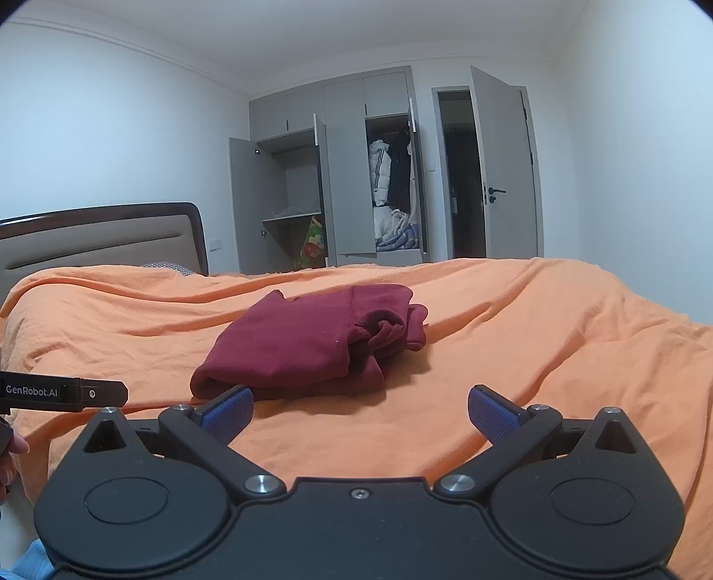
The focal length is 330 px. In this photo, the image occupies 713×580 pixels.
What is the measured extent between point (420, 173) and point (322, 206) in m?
0.92

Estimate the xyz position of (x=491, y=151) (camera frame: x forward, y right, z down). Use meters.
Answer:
(2.134, 0.942, -1.141)

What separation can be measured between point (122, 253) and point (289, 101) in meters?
2.27

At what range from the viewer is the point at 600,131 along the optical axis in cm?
167.7

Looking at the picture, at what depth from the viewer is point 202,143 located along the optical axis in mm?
2406

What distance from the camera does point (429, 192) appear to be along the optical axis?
109.77 inches

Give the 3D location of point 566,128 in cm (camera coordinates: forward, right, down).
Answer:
(226.4, 181.8, -159.8)

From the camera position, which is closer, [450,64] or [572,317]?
[572,317]

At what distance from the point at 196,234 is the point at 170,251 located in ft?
0.93

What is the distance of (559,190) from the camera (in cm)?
245.7

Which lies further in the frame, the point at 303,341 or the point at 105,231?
the point at 105,231

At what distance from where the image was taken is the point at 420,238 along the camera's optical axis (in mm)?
2849

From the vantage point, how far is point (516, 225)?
2448mm

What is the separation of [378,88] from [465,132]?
3.101ft

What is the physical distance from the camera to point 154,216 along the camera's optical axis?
1.80 meters

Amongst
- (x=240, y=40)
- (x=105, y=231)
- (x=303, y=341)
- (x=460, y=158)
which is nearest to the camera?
(x=303, y=341)

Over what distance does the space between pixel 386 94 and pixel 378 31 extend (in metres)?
0.64

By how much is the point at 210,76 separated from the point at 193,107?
458 millimetres

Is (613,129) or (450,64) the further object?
(450,64)

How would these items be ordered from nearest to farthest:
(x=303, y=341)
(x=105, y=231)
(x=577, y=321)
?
1. (x=303, y=341)
2. (x=577, y=321)
3. (x=105, y=231)

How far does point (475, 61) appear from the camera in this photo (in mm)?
2324

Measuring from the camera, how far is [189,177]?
7.569ft

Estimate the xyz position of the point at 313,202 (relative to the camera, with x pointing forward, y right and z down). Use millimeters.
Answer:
(3564, -560, -1163)
